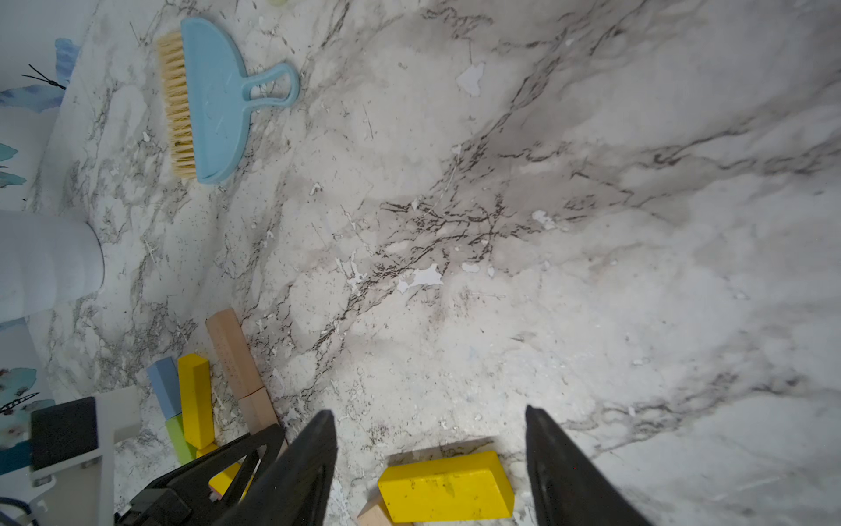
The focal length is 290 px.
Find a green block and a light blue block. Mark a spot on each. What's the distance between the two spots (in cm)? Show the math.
Green block: pixel (176, 428), depth ≈ 32.6 cm
Light blue block: pixel (162, 369), depth ≈ 32.8 cm
Gap in the image plane ≈ 6.3 cm
Depth gap = 32.8 - 32.6 = 0.2 cm
Total distance = √(gap in the image plane² + depth gap²) = √(6.3² + 0.2²) = 6.3 cm
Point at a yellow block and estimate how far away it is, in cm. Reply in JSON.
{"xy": [460, 488], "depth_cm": 18.1}
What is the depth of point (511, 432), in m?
0.18
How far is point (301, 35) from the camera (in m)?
0.20
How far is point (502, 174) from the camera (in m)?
0.16
